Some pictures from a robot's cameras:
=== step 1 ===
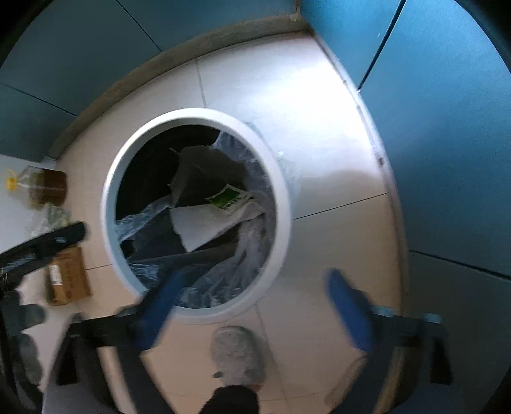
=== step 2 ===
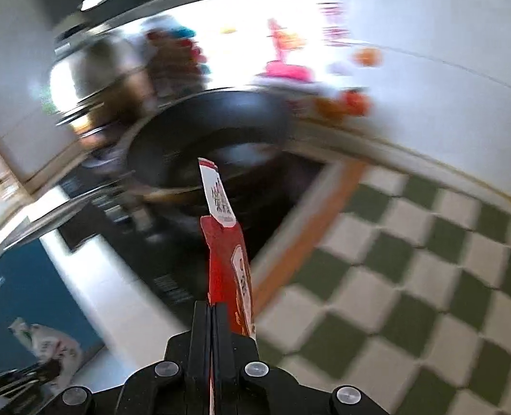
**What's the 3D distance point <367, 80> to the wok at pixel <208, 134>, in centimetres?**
About 32.2 cm, straight-line.

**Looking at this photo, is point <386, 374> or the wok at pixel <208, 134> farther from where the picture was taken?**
The wok at pixel <208, 134> is deeper.

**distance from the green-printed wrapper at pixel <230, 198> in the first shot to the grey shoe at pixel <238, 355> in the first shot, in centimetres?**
Somewhere around 39.0 cm.

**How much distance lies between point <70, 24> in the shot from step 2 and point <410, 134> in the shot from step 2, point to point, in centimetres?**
The distance is about 94.2 cm.

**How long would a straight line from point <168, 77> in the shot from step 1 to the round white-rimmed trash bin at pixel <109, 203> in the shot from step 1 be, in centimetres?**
It's about 53.9 cm.

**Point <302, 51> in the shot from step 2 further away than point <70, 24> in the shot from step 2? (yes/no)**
no

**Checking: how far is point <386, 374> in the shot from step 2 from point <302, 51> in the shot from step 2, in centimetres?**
Close to 52.7 cm.

